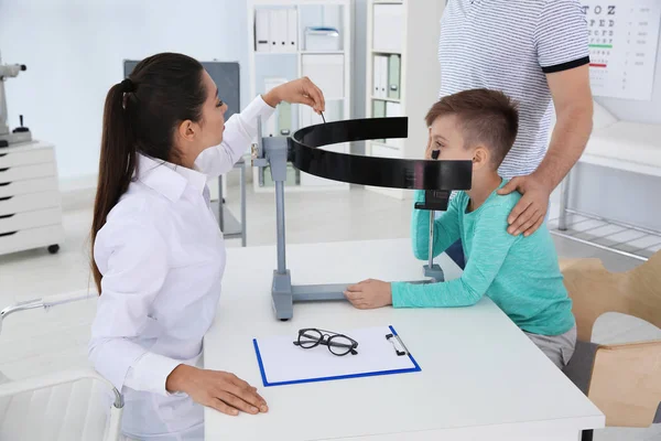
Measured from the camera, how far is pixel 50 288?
357 cm

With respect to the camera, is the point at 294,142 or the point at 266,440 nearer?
the point at 266,440

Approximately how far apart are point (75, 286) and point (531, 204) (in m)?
2.65

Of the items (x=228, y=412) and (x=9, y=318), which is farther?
(x=9, y=318)

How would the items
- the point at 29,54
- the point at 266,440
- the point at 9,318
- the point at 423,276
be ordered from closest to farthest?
1. the point at 266,440
2. the point at 423,276
3. the point at 9,318
4. the point at 29,54

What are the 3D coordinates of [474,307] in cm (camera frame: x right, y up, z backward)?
(31, -19, -160)

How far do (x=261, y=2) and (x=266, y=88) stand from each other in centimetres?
59

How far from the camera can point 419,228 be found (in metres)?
1.83

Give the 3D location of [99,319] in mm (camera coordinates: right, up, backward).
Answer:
(-420, -180, -1335)

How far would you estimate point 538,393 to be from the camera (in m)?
1.24

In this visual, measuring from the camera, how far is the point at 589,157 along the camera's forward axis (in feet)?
12.8

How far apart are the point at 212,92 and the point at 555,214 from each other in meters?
3.61

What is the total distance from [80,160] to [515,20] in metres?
3.89

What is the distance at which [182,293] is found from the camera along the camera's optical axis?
1.48 metres

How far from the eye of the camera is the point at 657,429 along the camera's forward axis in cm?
234

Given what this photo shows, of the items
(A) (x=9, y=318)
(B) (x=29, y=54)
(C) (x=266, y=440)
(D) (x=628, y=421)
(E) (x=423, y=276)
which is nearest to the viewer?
(C) (x=266, y=440)

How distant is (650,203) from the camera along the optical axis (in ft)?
13.7

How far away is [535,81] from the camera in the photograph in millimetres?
1930

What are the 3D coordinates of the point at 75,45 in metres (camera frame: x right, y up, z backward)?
(-1.70, 1.16, -4.88)

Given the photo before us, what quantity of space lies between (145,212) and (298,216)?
3397 mm

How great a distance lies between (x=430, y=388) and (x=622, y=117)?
3509 millimetres

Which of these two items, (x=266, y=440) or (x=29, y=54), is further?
(x=29, y=54)

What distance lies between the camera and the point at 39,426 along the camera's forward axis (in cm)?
156
